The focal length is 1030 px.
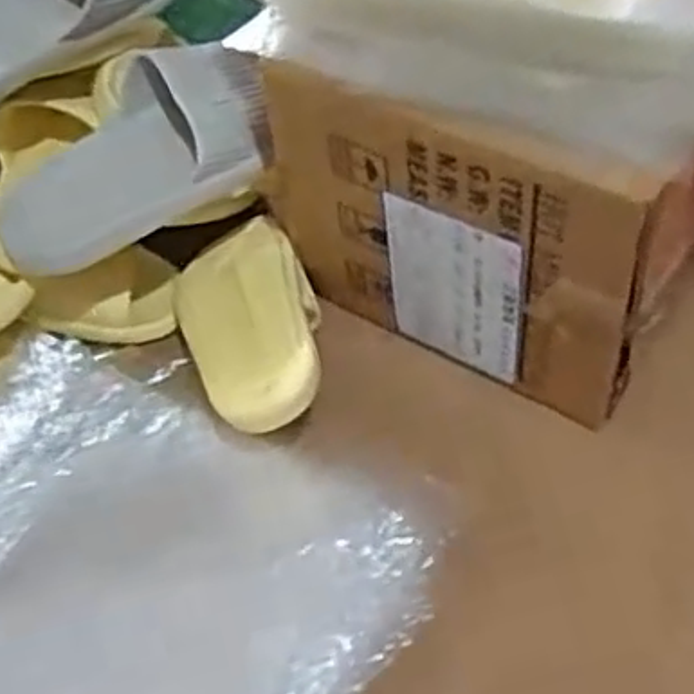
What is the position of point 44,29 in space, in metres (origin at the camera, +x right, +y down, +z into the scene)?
(-0.223, -0.233, 0.761)

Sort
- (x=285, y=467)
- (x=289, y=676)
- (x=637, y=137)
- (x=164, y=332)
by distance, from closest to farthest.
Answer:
1. (x=637, y=137)
2. (x=289, y=676)
3. (x=285, y=467)
4. (x=164, y=332)

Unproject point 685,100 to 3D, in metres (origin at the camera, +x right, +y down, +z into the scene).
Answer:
(0.186, -0.135, 0.563)

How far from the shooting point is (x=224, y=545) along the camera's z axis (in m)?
0.705

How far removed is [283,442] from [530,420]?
0.185 metres

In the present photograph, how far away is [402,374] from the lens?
789mm

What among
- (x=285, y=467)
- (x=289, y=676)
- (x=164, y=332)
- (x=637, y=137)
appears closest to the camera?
(x=637, y=137)

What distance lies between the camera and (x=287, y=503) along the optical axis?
723 mm

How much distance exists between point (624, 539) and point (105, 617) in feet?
1.223

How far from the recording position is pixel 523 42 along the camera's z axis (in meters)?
0.585

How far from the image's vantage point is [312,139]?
693 millimetres

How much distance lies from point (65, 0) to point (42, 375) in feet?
0.924

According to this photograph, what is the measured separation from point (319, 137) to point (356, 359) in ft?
0.616

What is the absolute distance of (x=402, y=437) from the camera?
75.9 centimetres

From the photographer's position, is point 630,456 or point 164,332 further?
point 164,332

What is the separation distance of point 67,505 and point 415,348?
28.5 centimetres

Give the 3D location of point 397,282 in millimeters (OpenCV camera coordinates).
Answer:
(37, -48, 760)

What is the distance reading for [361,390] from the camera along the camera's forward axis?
78.4cm

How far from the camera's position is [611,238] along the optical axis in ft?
2.005

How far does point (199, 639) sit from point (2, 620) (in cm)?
13.7

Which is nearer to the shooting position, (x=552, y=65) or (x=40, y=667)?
(x=552, y=65)

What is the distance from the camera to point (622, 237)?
605 mm

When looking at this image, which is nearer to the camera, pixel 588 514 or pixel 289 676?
pixel 289 676
